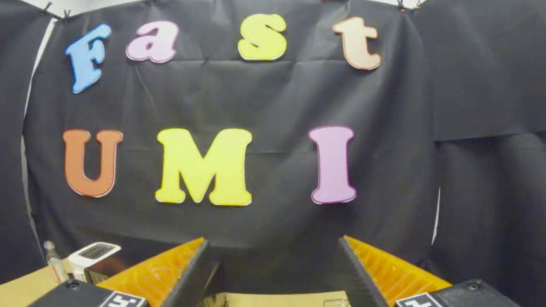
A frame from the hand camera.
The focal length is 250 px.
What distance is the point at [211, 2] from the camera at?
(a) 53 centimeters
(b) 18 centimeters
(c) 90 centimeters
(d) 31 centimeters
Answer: c
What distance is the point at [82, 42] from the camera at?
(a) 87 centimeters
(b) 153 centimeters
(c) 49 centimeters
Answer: a
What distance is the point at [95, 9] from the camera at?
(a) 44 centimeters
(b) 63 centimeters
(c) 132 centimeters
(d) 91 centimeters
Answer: d
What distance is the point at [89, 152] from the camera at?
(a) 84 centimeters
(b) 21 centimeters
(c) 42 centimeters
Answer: a
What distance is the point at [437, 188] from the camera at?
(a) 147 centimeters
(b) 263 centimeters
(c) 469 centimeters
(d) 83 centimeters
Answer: d
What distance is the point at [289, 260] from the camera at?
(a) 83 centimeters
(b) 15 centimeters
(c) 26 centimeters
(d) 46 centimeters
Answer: a
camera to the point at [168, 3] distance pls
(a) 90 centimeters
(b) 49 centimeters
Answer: a
